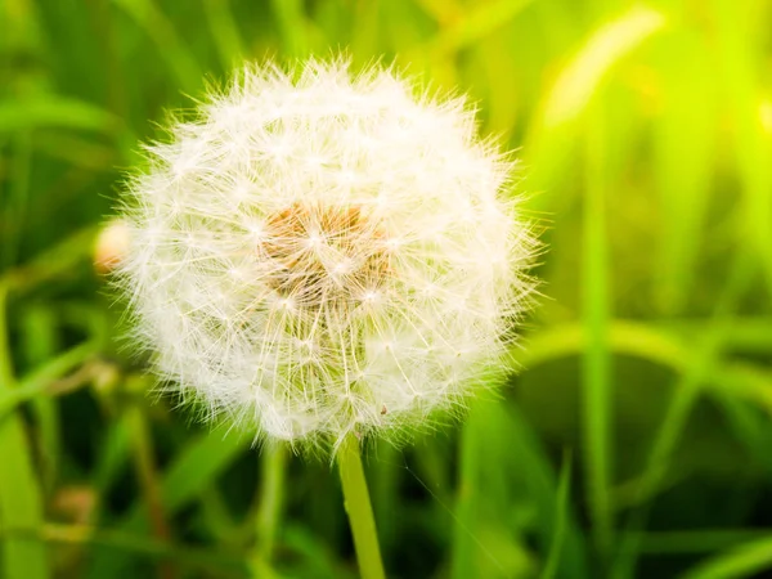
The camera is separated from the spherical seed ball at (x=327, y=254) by 14 cm.
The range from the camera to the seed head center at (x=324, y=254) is 14 cm.
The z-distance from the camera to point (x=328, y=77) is 16 cm.
